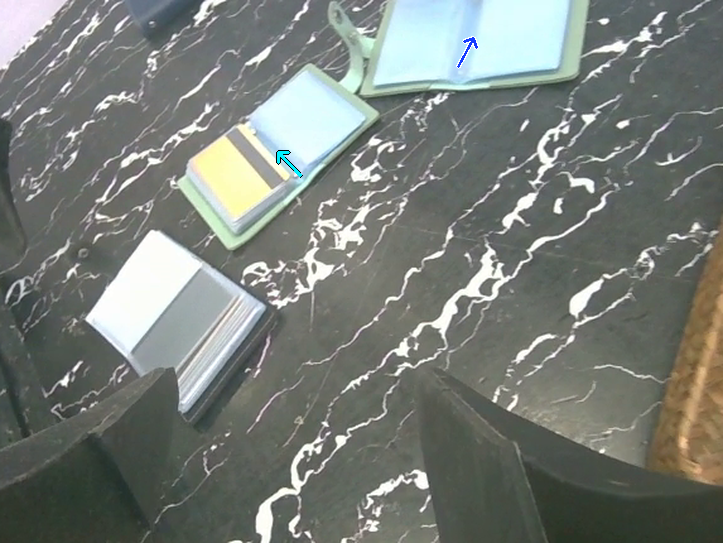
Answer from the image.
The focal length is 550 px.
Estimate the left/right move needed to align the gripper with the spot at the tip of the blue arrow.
13.5 centimeters right
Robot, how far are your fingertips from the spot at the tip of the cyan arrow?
32.9 centimeters
